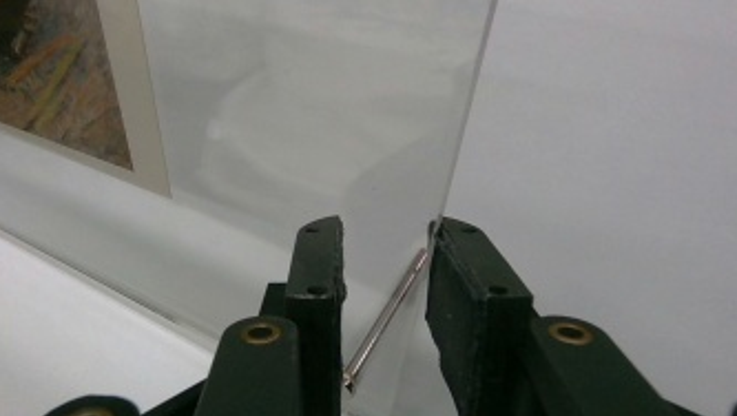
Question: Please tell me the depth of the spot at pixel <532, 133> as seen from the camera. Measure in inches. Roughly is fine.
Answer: 9

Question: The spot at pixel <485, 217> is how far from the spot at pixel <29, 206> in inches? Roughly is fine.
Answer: 8

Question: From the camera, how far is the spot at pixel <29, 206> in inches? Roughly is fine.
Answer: 8

